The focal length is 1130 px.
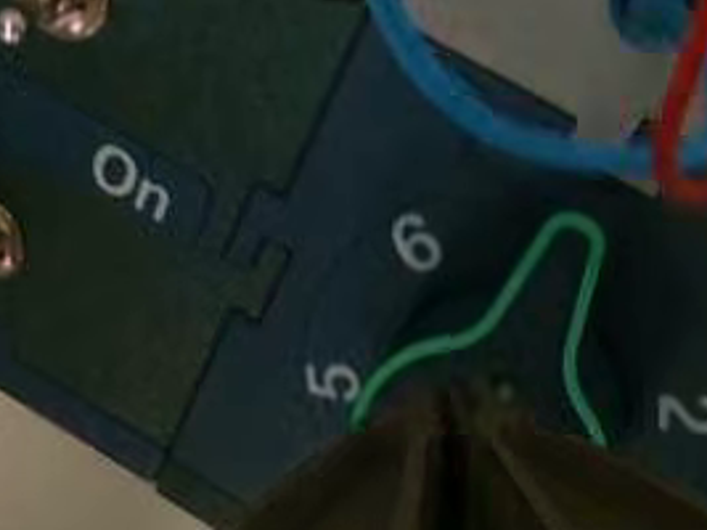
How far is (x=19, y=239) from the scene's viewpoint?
0.212 metres

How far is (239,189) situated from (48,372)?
6.1 cm

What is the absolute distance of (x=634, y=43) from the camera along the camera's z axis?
161mm

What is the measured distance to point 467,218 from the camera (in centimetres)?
18.2

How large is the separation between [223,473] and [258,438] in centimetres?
1.2

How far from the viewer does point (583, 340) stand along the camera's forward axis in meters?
0.176

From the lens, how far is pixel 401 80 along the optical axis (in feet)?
0.580

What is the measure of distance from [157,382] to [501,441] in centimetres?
12.7

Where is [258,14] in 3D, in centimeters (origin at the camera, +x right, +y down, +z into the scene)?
(-1.5, -4.0, 18.0)

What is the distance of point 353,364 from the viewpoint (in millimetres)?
199

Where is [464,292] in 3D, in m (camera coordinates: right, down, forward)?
(0.018, 0.004, 0.185)

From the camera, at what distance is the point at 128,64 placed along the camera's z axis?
192 millimetres

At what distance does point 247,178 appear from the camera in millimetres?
192

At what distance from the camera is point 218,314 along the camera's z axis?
205 millimetres

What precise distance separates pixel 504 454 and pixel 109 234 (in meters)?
0.127

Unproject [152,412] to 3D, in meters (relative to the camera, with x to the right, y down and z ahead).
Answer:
(-0.038, 0.028, 0.219)
